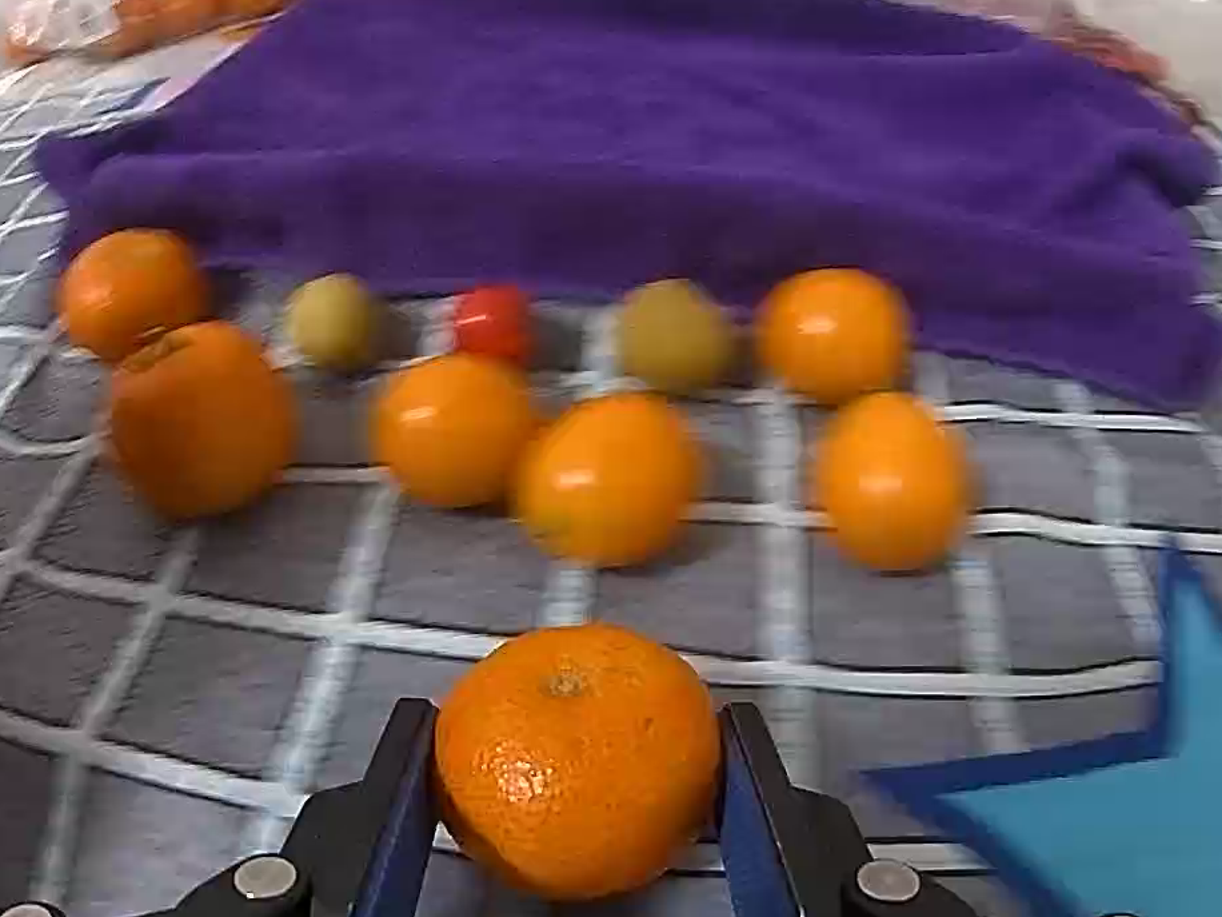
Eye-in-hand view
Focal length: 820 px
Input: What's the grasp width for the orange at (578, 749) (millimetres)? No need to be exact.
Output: 37 mm
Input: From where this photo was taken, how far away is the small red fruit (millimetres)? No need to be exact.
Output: 186 mm
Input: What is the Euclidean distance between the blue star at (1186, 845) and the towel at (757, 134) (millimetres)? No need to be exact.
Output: 257 mm
